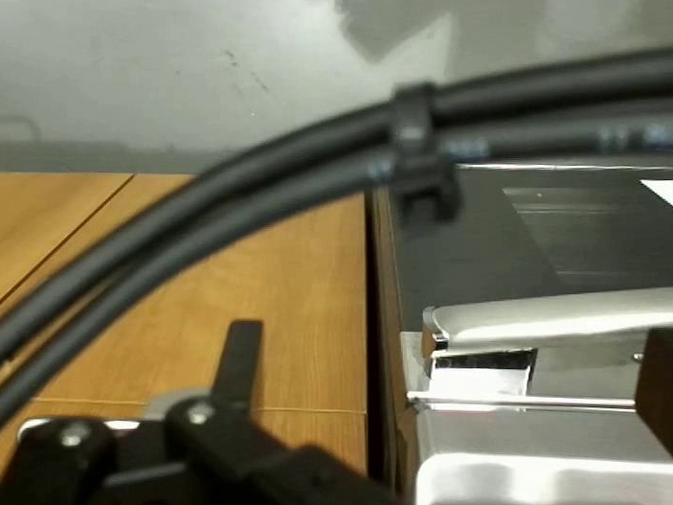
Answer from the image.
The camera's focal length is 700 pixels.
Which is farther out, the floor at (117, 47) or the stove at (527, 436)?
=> The farther one is the floor.
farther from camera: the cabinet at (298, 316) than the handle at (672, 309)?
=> Yes
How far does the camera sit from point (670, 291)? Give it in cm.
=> Somewhere near 37.7 centimeters.
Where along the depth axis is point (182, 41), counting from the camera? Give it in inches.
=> Close to 45.2 inches.
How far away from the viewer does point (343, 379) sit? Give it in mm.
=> About 548 millimeters from the camera.
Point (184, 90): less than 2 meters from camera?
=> Yes
